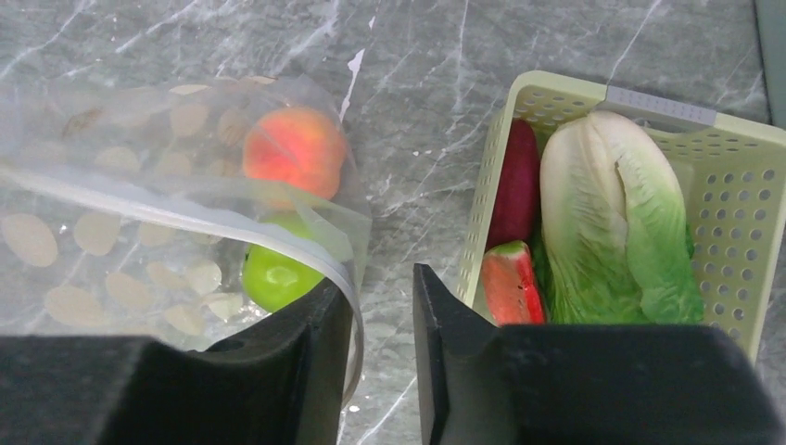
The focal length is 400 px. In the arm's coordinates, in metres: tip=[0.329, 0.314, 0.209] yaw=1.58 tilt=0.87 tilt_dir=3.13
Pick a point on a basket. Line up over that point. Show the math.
Basket: pixel (724, 150)
Going straight down, the gripper lands at: (391, 241)
Offset right in the image ~ 0.259 m
Offset up in the image ~ 0.072 m
Image right, in the arm's axes = (cos(yaw), sin(yaw)) = (cos(1.58), sin(1.58)) = (-0.009, 1.000)
Image up, in the arm's axes = (-sin(yaw), cos(yaw)) = (-1.000, -0.009)
Move = offset right * image right + offset up * image up = 0.259 * (-0.009, 1.000) + 0.072 * (-1.000, -0.009) = (-0.074, 0.258) m
Target = tip + move = (0.329, 0.314) + (-0.074, 0.258) = (0.255, 0.572) m
Length of the move = sqrt((-0.074)**2 + 0.258**2) = 0.268 m
Lined up before moving (within 0.02 m)? 0.268 >= 0.02, so no
